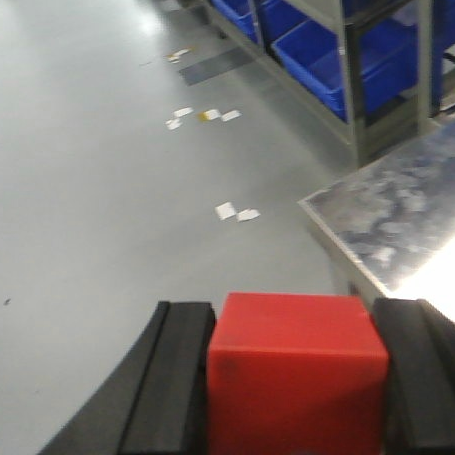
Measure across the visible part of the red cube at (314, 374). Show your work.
Real size ≈ 3.3 cm
Opposite edges: (208, 374), (387, 374)
Size in the image = 387 - 208 = 179 px
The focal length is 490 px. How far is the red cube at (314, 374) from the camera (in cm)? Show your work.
Depth = focal length * real size / size in the image = 490 * 3.3 / 179 = 9.0 cm
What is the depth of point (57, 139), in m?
2.16
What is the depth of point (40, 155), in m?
2.10
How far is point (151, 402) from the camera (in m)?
0.08
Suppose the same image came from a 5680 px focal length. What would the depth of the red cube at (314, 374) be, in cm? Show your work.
Depth = focal length * real size / size in the image = 5680 * 3.3 / 179 = 104.7 cm
